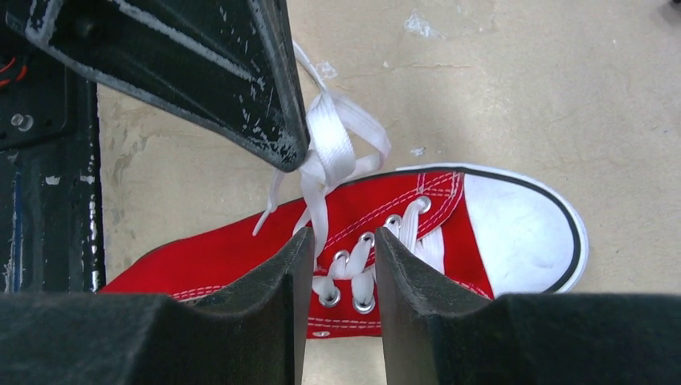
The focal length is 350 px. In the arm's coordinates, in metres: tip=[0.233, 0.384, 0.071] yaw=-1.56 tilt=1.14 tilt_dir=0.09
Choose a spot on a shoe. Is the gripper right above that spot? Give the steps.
Shoe: pixel (476, 218)
Going straight down, the gripper lands at: (354, 241)
Gap right in the image ~ 0.059 m
Gap up in the image ~ 0.008 m
Image right, in the arm's axes = (cos(yaw), sin(yaw)) = (cos(-1.56), sin(-1.56)) = (0.011, -1.000)
Image up, in the arm's axes = (-sin(yaw), cos(yaw)) = (1.000, 0.011)
Move = gap right * image right + gap up * image up = 0.059 * (0.011, -1.000) + 0.008 * (1.000, 0.011) = (0.009, -0.059) m
New position = tip + move = (0.233, 0.384) + (0.009, -0.059) = (0.242, 0.325) m
Length of the move = sqrt(0.009**2 + (-0.059)**2) = 0.060 m
Lined up (within 0.02 m)? 0.060 >= 0.02, so no
